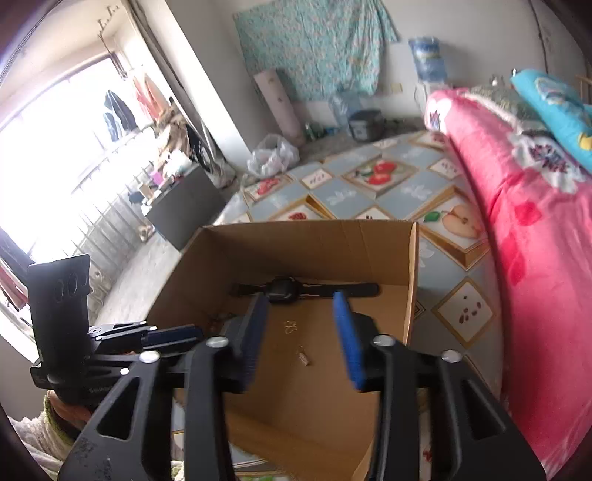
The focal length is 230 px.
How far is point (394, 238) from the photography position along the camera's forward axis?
201 mm

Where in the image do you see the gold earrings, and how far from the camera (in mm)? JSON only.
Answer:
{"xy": [291, 328], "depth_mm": 280}

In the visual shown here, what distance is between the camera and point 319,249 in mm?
260

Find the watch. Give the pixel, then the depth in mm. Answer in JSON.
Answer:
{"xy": [283, 289], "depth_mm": 313}

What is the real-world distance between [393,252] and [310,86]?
80.39 inches

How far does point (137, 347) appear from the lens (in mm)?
152

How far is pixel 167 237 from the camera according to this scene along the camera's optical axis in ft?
4.69

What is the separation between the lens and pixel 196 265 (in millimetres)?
313

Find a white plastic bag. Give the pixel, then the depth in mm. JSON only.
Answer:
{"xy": [272, 155], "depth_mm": 1656}

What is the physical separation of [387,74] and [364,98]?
1.062ft

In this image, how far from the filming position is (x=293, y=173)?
56.4cm

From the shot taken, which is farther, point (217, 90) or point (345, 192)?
point (217, 90)

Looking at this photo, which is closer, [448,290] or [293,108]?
[448,290]

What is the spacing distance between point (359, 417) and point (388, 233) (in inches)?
7.39

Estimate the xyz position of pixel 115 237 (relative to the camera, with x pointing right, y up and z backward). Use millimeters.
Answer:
(-2015, 68, -1834)

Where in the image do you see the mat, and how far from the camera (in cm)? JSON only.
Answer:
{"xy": [400, 192], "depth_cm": 37.1}

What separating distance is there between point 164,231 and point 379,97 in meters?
2.03

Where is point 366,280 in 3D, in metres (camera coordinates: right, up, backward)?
(0.079, -0.046, -0.274)

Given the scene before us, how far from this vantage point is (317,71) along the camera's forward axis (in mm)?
1553

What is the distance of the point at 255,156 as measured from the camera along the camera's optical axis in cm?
169.3

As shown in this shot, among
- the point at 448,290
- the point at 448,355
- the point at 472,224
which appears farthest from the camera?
the point at 472,224
